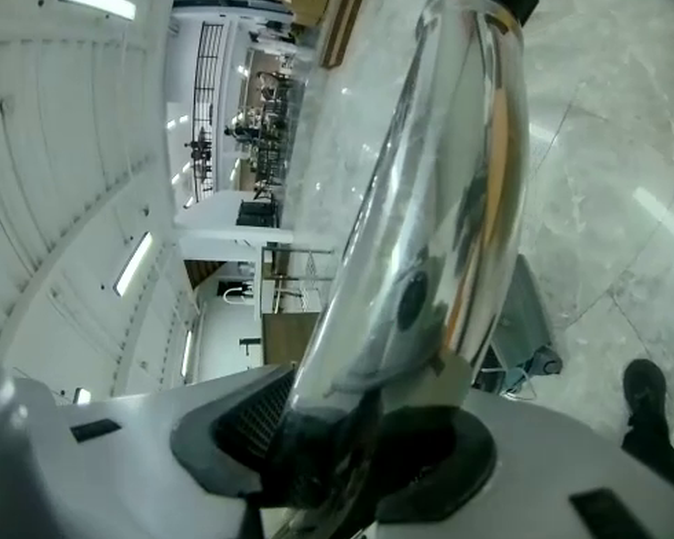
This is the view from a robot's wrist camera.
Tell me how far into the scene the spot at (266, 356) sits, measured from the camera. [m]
1.27 m from the camera.
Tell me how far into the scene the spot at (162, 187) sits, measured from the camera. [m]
3.11 m from the camera.
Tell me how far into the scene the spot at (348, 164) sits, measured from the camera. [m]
1.92 m from the camera.
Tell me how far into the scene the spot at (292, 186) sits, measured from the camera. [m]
3.94 m from the camera.
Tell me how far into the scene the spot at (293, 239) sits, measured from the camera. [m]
4.47 m from the camera.
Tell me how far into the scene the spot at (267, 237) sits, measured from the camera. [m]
4.39 m from the camera.
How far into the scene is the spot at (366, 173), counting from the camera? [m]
1.59 m.
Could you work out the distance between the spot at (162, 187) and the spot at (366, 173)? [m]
Close to 3.95 m.
